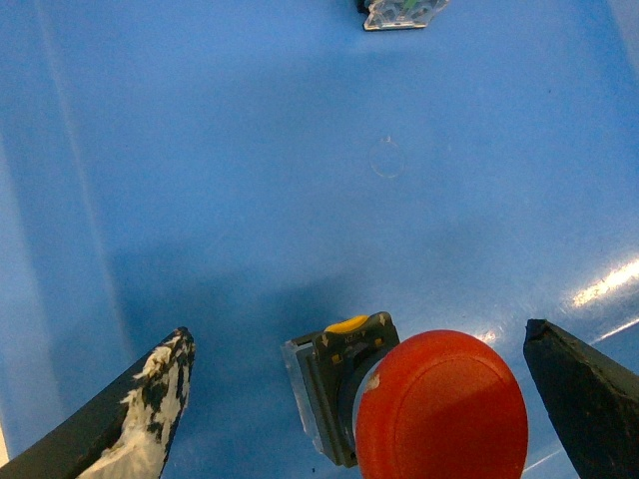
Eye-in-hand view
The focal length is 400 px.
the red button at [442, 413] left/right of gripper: Right.
